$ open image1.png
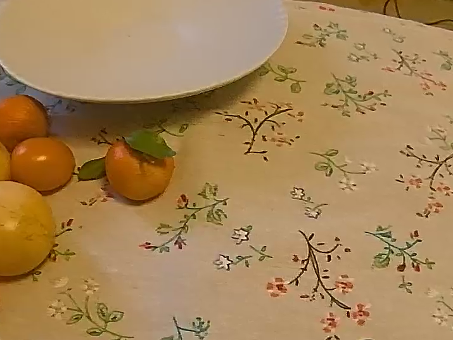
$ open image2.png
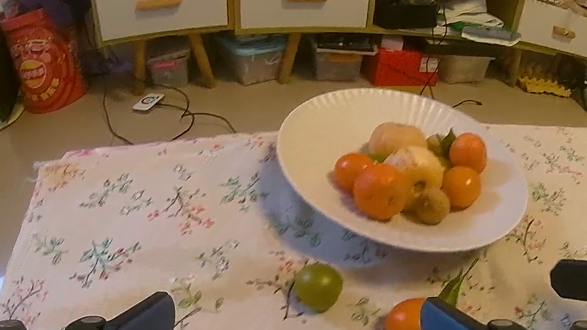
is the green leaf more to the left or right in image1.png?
left

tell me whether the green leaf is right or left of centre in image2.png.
right

